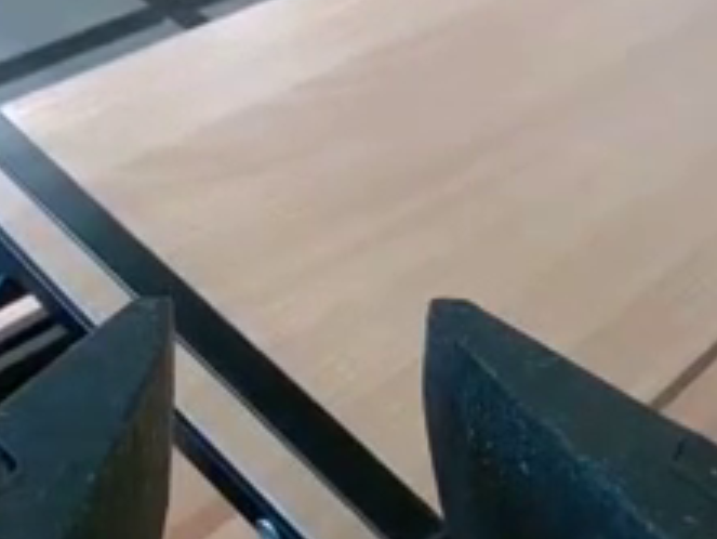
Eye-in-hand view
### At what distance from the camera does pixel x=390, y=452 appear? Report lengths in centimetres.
Close to 24.5 centimetres.

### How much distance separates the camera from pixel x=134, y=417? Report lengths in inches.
Depth: 3.1 inches.

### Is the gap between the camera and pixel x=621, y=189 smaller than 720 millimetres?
yes

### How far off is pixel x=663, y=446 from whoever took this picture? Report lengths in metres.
Approximately 0.078 metres.

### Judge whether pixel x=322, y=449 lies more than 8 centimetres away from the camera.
yes

